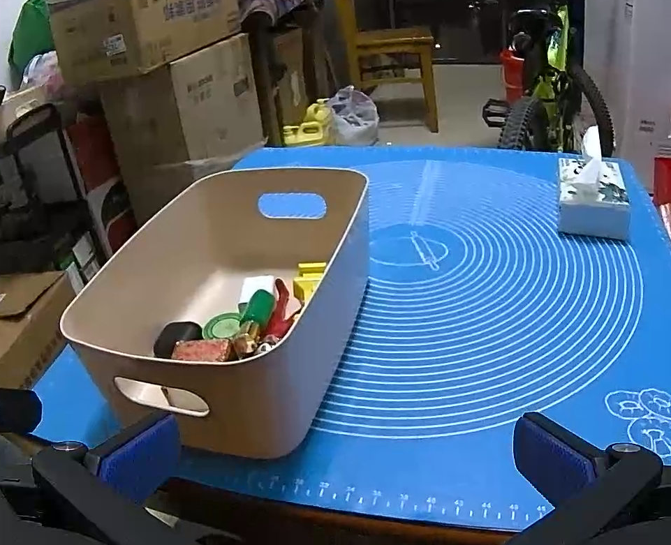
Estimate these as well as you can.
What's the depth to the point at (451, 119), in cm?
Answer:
Somewhere near 240.0cm.
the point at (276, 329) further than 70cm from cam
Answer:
no
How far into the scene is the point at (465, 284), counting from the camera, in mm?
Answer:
Somewhere near 552mm.
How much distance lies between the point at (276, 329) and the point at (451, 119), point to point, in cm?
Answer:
Straight line: 216.0cm.
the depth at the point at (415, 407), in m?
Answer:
The point at (415, 407) sits about 0.418m away.
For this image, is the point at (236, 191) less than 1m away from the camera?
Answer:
yes
